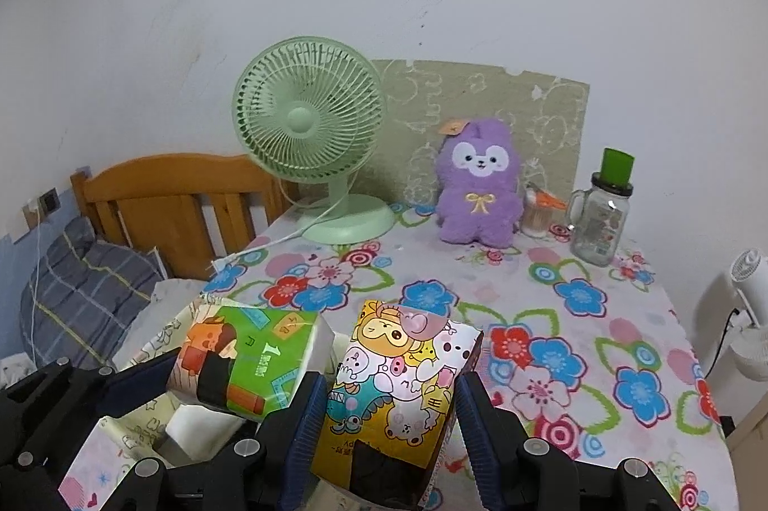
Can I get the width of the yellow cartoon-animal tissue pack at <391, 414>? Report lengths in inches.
1.8 inches
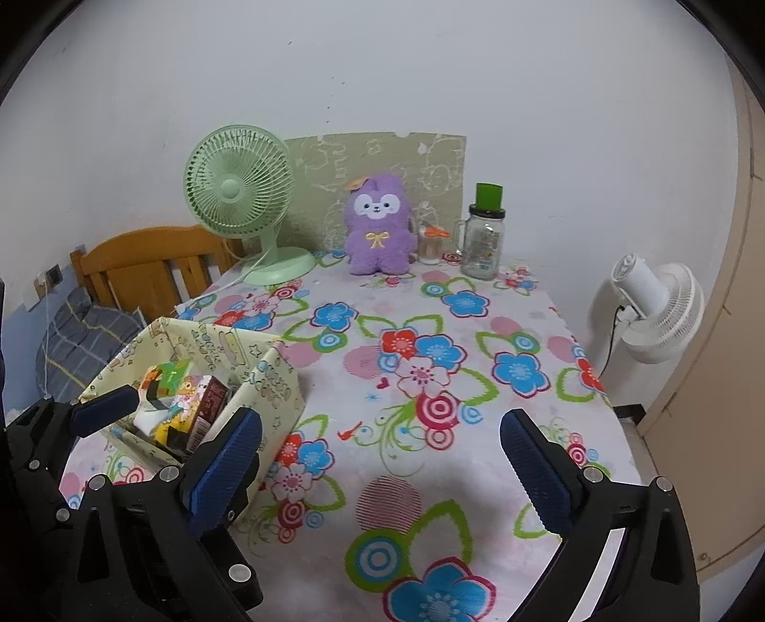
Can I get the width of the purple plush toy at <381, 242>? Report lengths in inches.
4.8 inches
